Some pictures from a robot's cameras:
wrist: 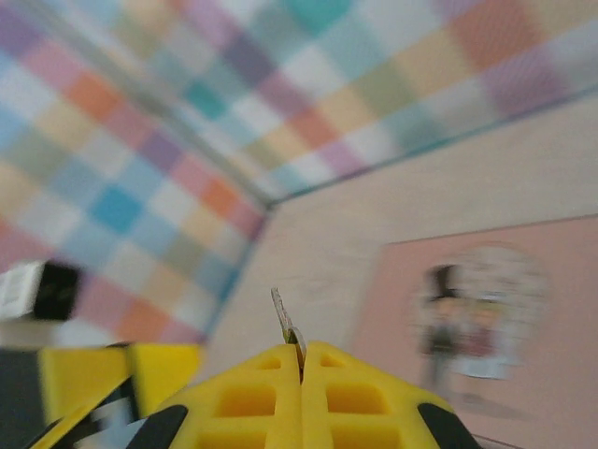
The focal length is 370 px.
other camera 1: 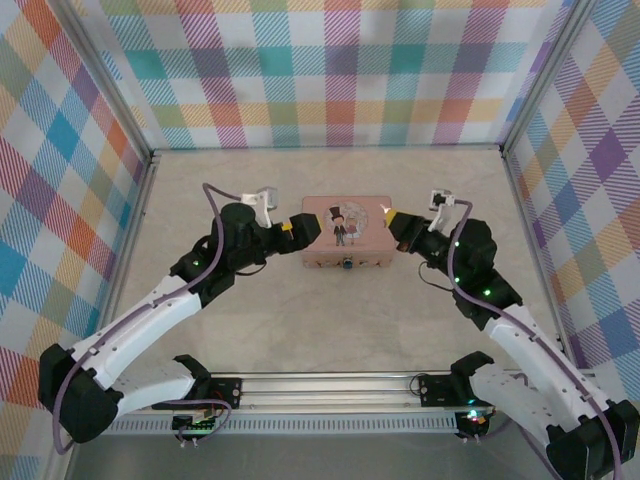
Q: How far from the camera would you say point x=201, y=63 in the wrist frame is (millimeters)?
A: 704 millimetres
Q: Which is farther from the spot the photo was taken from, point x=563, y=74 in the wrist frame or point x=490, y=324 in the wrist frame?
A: point x=563, y=74 in the wrist frame
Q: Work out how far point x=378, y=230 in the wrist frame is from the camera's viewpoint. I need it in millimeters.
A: 589 millimetres
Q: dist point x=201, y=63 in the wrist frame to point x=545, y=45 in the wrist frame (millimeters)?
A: 559 millimetres
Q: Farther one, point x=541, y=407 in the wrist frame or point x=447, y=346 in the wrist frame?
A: point x=447, y=346 in the wrist frame
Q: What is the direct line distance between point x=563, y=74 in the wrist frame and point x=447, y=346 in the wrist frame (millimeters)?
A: 413 millimetres
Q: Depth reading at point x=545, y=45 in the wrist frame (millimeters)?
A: 457 millimetres
